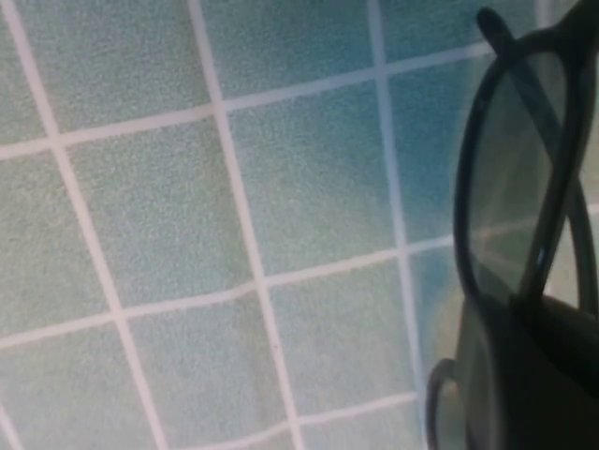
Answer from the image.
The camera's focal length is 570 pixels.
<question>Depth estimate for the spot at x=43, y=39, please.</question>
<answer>approximately 0.137 m</answer>
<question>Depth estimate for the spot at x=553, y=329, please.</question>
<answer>approximately 0.092 m</answer>
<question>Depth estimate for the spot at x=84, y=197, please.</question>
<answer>approximately 0.151 m</answer>
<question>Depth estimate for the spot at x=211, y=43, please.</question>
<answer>approximately 0.141 m</answer>
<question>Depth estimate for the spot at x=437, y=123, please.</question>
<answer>approximately 0.155 m</answer>
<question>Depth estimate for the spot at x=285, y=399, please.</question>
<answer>approximately 0.181 m</answer>
